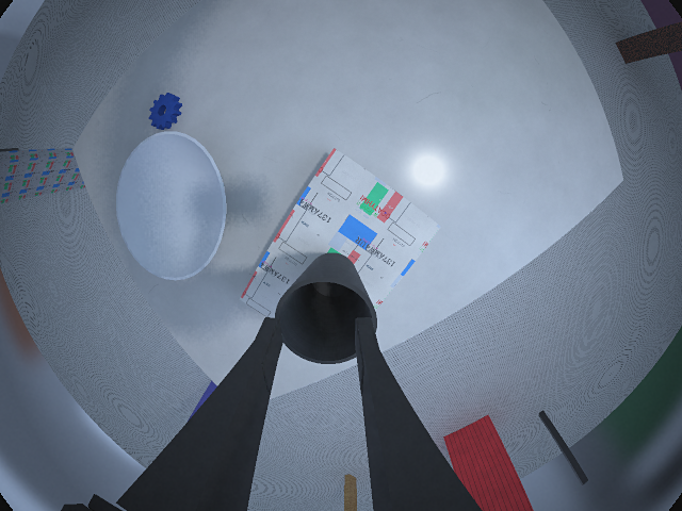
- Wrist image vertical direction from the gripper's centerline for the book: Up
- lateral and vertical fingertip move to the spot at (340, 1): Right by 1.5 centimeters / up by 28.9 centimeters
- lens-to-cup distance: 22.2 centimeters
